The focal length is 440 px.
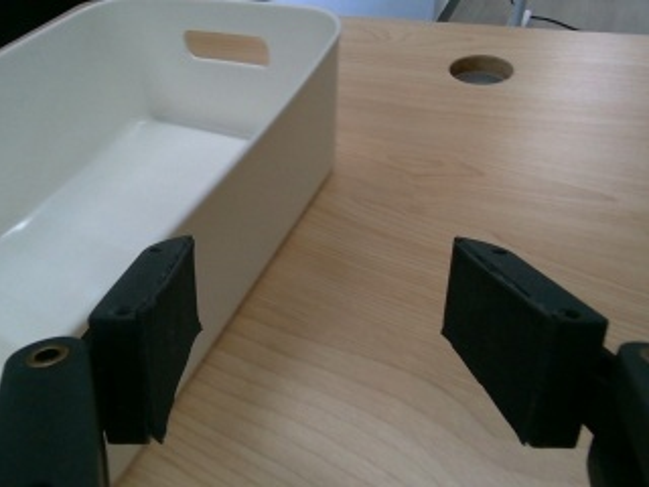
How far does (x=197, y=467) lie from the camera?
17.8 cm

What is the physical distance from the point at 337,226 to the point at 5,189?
0.218 m

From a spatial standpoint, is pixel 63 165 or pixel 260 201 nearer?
pixel 260 201

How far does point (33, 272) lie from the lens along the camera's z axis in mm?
252

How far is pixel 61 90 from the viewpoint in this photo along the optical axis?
289 mm

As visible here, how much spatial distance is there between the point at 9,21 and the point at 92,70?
1.079m

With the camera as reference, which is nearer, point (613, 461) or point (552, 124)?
point (613, 461)

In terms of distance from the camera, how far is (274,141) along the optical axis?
0.188m

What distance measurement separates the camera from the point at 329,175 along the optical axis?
0.977 ft

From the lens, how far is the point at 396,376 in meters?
0.202

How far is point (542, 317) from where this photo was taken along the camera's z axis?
0.236 ft

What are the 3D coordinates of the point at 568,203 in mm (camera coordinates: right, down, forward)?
(140, -23, 267)

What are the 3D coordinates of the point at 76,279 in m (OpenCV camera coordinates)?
(-0.147, 0.021, 0.248)

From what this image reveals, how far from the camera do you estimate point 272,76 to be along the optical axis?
293 mm

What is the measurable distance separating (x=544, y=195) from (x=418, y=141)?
89 mm

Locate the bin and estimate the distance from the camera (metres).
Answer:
(57, 191), 0.300 metres

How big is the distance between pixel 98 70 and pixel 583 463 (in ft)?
1.191

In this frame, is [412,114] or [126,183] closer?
[126,183]
